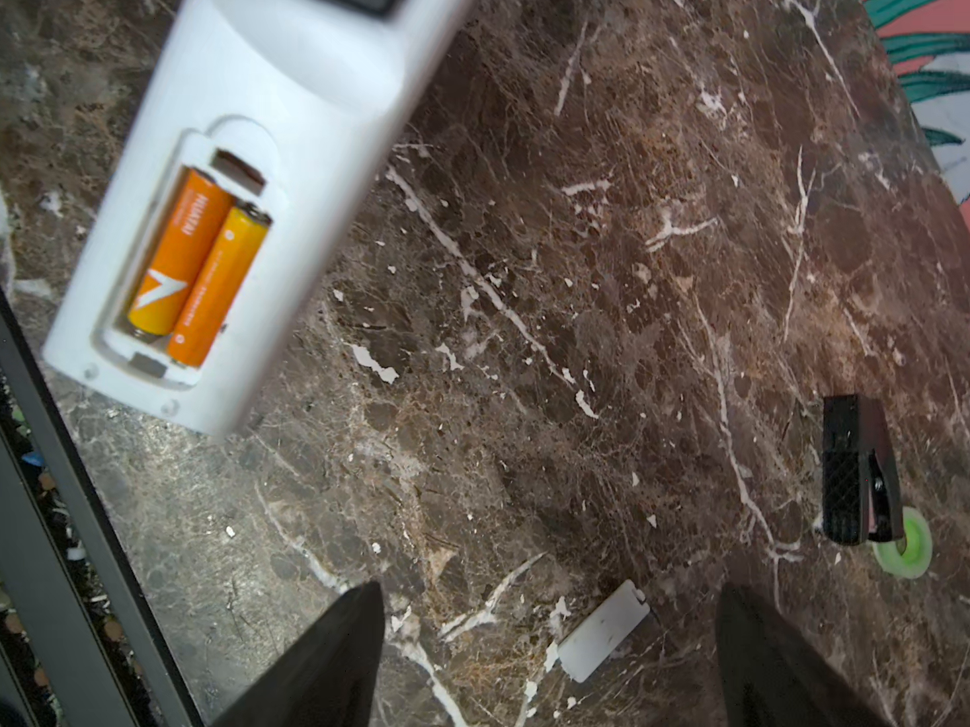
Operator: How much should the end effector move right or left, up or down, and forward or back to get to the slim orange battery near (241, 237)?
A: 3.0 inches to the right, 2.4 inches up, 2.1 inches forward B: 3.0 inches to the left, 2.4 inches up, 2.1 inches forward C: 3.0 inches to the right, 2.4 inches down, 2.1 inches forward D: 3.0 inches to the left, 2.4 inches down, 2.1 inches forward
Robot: B
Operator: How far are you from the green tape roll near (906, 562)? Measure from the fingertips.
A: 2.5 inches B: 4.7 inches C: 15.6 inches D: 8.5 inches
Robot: C
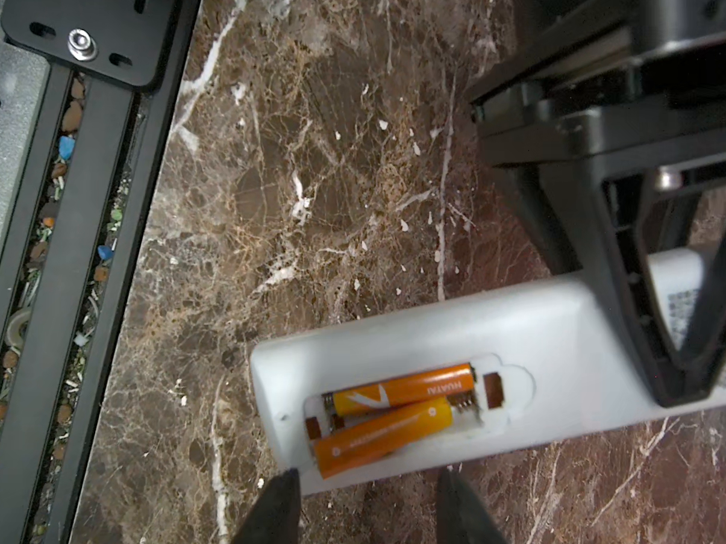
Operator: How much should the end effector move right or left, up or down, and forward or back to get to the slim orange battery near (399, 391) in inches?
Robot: 0.5 inches to the right, 0.0 inches up, 1.2 inches forward
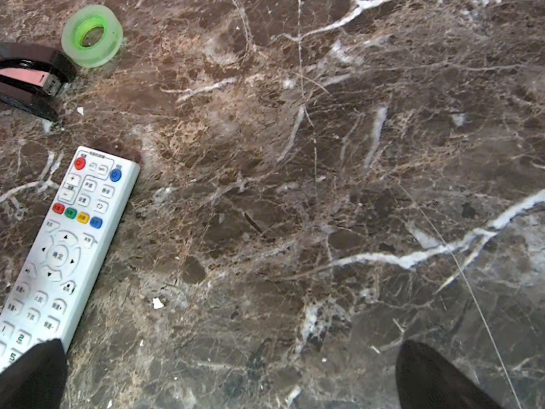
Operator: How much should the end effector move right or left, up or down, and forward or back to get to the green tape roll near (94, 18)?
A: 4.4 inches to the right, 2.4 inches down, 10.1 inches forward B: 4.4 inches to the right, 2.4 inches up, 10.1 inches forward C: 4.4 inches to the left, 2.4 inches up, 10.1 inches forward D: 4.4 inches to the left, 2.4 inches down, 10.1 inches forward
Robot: C
